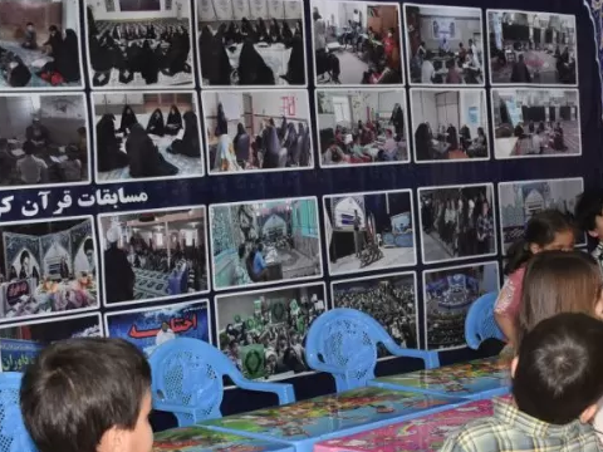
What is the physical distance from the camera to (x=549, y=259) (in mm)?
3383

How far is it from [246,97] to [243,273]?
0.87 meters

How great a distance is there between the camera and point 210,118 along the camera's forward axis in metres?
5.98

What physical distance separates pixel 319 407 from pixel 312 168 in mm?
2343

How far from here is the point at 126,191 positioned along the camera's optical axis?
571cm

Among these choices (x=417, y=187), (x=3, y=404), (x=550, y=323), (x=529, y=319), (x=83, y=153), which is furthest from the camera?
(x=417, y=187)

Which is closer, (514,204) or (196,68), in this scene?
(196,68)

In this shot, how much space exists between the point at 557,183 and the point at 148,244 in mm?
2886

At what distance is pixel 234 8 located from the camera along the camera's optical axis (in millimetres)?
6049

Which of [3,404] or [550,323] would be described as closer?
[550,323]

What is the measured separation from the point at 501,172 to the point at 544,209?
41cm

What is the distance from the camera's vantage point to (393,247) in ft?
22.0

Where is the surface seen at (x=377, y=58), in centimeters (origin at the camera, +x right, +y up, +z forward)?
(41, 90, 662)

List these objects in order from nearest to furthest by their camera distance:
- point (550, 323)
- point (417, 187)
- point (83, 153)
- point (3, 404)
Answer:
1. point (550, 323)
2. point (3, 404)
3. point (83, 153)
4. point (417, 187)

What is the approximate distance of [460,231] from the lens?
7006 mm

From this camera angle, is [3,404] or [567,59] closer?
[3,404]

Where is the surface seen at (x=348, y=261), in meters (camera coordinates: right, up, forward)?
(0.25, -0.19, 6.53)

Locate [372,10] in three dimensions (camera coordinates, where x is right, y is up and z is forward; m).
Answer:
(0.38, 1.15, 6.62)

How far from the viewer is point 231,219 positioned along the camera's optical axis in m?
6.07

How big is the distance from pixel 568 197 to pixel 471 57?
1167 millimetres

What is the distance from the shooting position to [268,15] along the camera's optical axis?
618 cm

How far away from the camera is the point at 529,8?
7364 millimetres

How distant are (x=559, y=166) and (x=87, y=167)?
3215mm
